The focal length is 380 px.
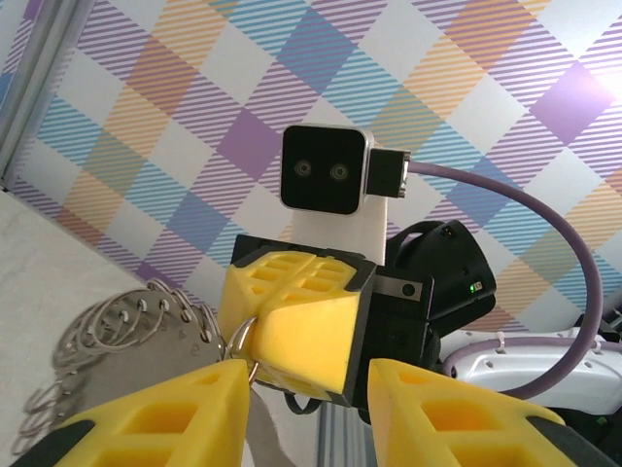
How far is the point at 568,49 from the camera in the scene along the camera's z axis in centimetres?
54.2

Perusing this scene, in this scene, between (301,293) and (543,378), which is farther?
(543,378)

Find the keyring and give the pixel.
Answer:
[127,332]

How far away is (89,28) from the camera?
0.59 m

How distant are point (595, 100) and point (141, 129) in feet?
2.34

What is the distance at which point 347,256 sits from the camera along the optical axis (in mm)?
171

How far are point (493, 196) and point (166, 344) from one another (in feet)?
2.06

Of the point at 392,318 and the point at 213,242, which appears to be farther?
the point at 213,242

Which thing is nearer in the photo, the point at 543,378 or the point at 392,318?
the point at 392,318

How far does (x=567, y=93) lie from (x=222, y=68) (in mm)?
524

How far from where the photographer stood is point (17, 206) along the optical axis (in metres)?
0.61

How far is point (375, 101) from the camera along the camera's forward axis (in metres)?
0.59

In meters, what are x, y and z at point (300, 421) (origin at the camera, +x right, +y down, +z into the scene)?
(-0.008, 0.321, 0.652)

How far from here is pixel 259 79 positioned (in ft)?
1.95

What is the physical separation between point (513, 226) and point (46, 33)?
2.631ft

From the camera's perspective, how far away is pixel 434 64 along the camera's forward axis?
22.24 inches

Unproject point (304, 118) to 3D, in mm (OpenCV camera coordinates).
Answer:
(-1, -186, 610)

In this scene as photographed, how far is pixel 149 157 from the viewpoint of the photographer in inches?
25.80
